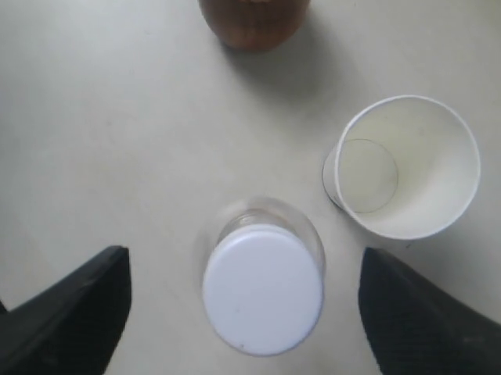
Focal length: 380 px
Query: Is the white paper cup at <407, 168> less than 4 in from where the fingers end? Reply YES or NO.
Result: NO
